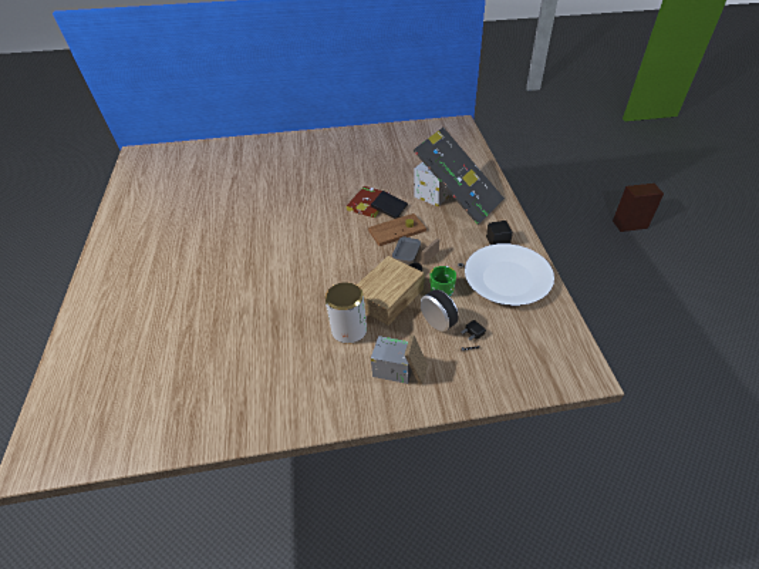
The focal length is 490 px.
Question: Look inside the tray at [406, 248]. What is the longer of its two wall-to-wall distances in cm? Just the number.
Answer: 6.8

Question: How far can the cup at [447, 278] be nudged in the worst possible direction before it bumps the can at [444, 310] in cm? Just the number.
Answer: 3.8

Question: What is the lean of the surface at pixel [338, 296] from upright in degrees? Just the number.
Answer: 90

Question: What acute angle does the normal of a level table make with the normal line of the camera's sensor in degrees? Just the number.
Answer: 46

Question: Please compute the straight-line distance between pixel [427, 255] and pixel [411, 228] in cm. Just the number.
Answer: 12.4

